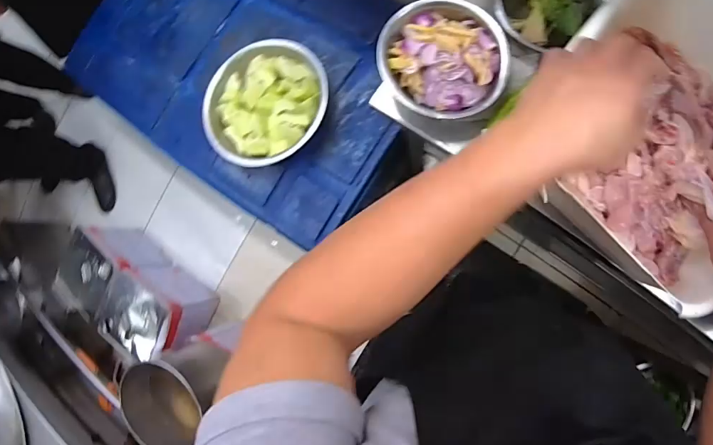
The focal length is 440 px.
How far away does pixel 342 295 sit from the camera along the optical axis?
297 millimetres

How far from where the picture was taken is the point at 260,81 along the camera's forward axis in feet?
2.990

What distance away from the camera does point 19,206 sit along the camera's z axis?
1870 mm

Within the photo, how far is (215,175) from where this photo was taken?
40.49 inches

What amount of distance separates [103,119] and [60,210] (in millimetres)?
490

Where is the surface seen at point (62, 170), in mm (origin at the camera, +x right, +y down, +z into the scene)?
(-1494, -264, 1828)

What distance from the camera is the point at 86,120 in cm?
183.8

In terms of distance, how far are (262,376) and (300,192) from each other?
28.00 inches

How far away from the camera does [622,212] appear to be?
1.565ft

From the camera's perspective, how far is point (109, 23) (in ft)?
3.647

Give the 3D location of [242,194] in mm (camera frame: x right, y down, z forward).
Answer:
(-263, -65, 978)

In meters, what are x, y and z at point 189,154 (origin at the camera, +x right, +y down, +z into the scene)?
(-0.431, -0.174, 1.057)

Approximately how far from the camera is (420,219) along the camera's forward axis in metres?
0.280

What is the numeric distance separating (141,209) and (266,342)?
1.732 meters

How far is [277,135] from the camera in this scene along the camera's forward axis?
0.897m
